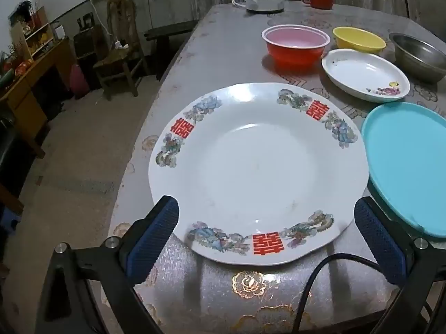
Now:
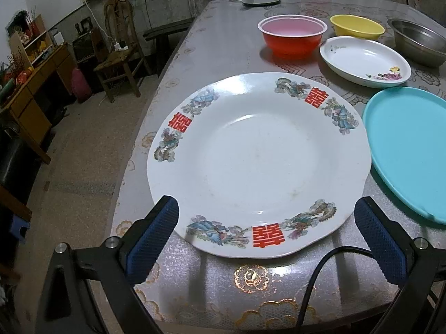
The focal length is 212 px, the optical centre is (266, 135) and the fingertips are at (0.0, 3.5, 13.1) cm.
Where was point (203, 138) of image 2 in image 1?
[205, 145]
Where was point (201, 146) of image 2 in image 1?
[202, 153]
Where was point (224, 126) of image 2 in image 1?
[226, 134]
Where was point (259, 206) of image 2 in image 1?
[257, 216]
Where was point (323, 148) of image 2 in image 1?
[322, 161]
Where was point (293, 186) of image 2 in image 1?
[292, 198]
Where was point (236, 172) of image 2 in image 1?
[236, 181]
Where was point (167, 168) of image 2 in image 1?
[168, 173]
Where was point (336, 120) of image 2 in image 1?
[336, 134]
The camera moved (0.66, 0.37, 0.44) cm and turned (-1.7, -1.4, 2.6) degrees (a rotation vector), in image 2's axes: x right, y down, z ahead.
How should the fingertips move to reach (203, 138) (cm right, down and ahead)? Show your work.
Same point in image 1: (205, 145)
Lens distortion: small
With the camera's turn undone = (205, 145) rotated by (1.7, 1.4, -2.6) degrees = (211, 141)
Disparity in x = 211 - 203 = 8 px, too small to triangulate
Depth by eye ≈ 21.2 cm
Right of the camera = (x - centre x) × depth / focal length = (203 - 266) × 21.2 / 212 = -6.3 cm
Down from the camera = (y - centre y) × depth / focal length = (138 - 135) × 21.2 / 212 = 0.3 cm
Offset = (right, down, depth) - fingertips = (-6.3, 0.3, 21.2) - (0.0, 3.5, 13.1) = (-6.3, -3.2, 8.1) cm
Would closing now pinch that exact spot? no
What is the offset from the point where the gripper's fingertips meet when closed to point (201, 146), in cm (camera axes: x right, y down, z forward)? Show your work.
Same point in image 1: (202, 153)
Lens distortion: small
With the camera's turn undone = (202, 153) rotated by (1.7, 1.4, -2.6) degrees = (208, 149)
Disparity in x = 208 - 201 = 7 px, too small to triangulate
Depth by eye ≈ 20.6 cm
Right of the camera ≈ -6.5 cm
Down from the camera ≈ 1.2 cm
Offset = (right, down, depth) - fingertips = (-6.5, 1.2, 20.6) - (0.0, 3.5, 13.1) = (-6.5, -2.3, 7.5) cm
Would closing now pinch that exact spot? no
